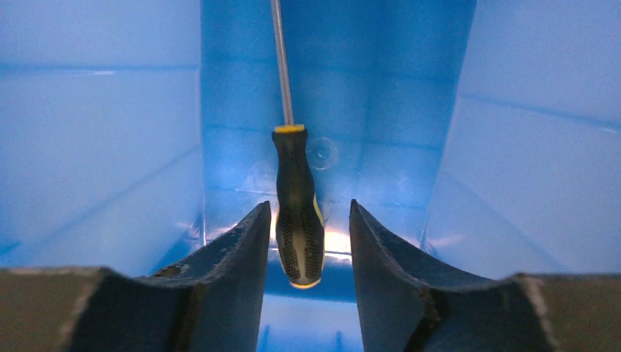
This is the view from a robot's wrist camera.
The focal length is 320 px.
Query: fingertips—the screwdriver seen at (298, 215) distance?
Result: ~0.3 inches.
